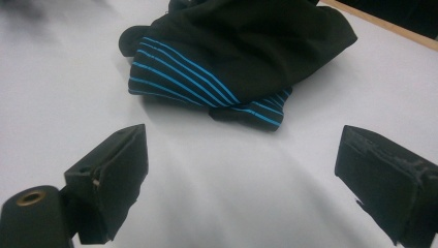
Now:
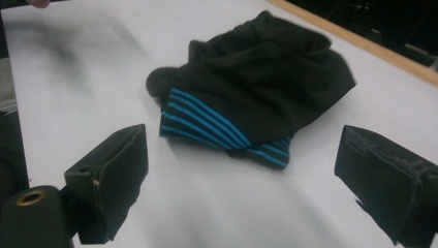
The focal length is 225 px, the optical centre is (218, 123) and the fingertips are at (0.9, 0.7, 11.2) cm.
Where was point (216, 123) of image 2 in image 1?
[196, 76]
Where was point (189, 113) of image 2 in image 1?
[163, 63]
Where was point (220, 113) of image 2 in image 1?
[200, 64]
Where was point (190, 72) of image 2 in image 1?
[166, 21]
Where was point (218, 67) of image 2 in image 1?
[198, 16]
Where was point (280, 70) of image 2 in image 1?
[270, 12]
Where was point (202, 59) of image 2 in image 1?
[182, 10]
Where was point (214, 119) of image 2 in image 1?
[193, 71]
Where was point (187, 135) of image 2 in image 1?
[161, 89]
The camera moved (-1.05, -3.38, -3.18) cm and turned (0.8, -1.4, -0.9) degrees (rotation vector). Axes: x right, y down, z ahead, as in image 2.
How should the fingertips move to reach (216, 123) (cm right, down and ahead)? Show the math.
Same point in image 1: (196, 76)
Lens distortion: small
Corrected for the turn = (196, 76) rotated by (-0.8, 1.4, 0.9) degrees = (202, 79)
Parallax in y = 79 - 123 = -44 px
Pixels from centre = 79 - 123 = -44 px
Depth = (focal length × move down - pixels from centre × move ahead) / parallax = (225 × (-3.38) - (-44) × (-3.18)) / (-44) = (-760.5 - 139.92) / (-44) = -900.42 / (-44) = 20.5 cm
Right of the camera = (x - centre x) × depth / focal length = (216 - 218) × 20.5 / 225 = -0.2 cm
Down from the camera = (y - centre y) × depth / focal length = (123 - 123) × 20.5 / 225 = 0.0 cm
Offset = (right, down, depth) - fingertips = (-0.2, 0.0, 20.5) - (0.9, 0.7, 11.2) = (-1.1, -0.7, 9.3) cm
Would the fingertips close on that exact spot? no
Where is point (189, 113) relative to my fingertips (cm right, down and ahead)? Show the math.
Same point in image 1: (163, 63)
Lens distortion: small
Corrected for the turn = (163, 63) rotated by (-0.8, 1.4, 0.9) degrees = (170, 66)
Parallax in y = 66 - 113 = -47 px
Pixels from centre = 66 - 123 = -57 px
Depth = (focal length × move down - pixels from centre × move ahead) / parallax = (225 × (-3.38) - (-57) × (-3.18)) / (-47) = (-760.5 - 181.26) / (-47) = -941.76 / (-47) = 20.0 cm
Right of the camera = (x - centre x) × depth / focal length = (189 - 218) × 20.0 / 225 = -2.6 cm
Down from the camera = (y - centre y) × depth / focal length = (113 - 123) × 20.0 / 225 = -0.9 cm
Offset = (right, down, depth) - fingertips = (-2.6, -0.9, 20.0) - (0.9, 0.7, 11.2) = (-3.5, -1.6, 8.8) cm
Would the fingertips close on that exact spot? no
